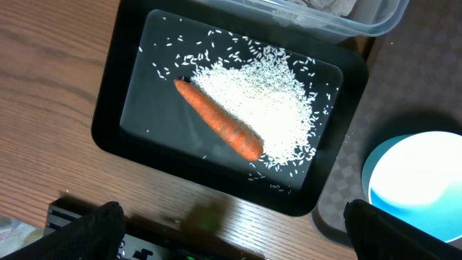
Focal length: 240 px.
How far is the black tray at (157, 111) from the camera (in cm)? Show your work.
True size ≈ 28.0 cm
Edge pixels: (107, 59), (341, 140)
Size in pixels = √((341 − 107)² + (140 − 59)²) = 248 px
Distance = focal length × true size ÷ size in pixels = 240 × 28.0 ÷ 248 = 27.1 cm
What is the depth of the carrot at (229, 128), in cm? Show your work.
True size ≈ 13.2 cm
Edge pixels: (177, 80), (259, 156)
Size in pixels = √((259 − 177)² + (156 − 80)²) = 112 px
Distance = focal length × true size ÷ size in pixels = 240 × 13.2 ÷ 112 = 28.3 cm
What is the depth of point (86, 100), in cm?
30.5
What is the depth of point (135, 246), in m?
0.300
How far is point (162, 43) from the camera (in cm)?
28.5
